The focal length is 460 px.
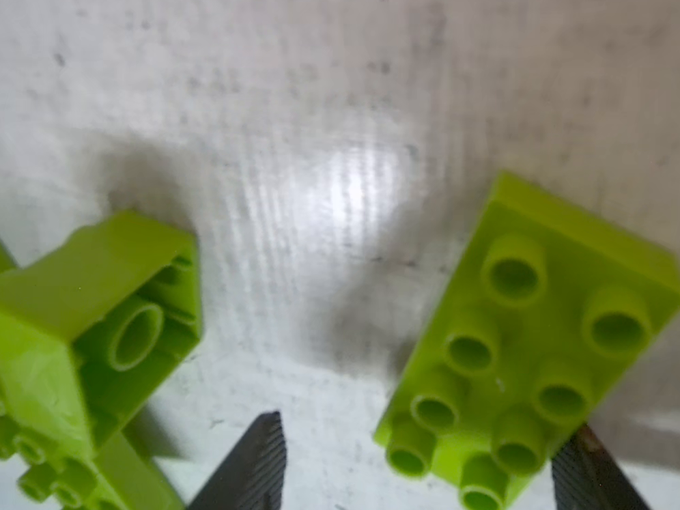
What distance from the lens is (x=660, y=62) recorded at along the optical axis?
0.06 m

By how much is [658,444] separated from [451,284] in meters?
0.06

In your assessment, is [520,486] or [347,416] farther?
[347,416]

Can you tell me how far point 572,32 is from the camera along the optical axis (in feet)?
0.19

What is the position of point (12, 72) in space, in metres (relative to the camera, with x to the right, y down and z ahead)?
(-0.068, -0.037, 0.107)

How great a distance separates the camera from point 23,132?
0.378 feet

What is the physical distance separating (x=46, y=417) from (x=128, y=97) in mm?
61

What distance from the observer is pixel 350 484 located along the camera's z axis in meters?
0.14

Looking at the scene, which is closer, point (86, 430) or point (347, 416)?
point (86, 430)

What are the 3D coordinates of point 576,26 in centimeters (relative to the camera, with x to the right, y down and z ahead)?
(3.4, -3.1, 5.9)

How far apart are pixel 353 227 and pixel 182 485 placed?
120 millimetres

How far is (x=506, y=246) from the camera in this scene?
6.7cm

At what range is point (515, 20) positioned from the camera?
0.06 metres

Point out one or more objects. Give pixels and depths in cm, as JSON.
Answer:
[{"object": "green brick", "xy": [527, 351], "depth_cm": 7.8}]

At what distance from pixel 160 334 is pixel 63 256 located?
0.084ft

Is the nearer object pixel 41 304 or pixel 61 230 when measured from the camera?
pixel 41 304

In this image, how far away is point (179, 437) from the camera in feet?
0.52

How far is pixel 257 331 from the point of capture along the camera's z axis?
0.12 metres
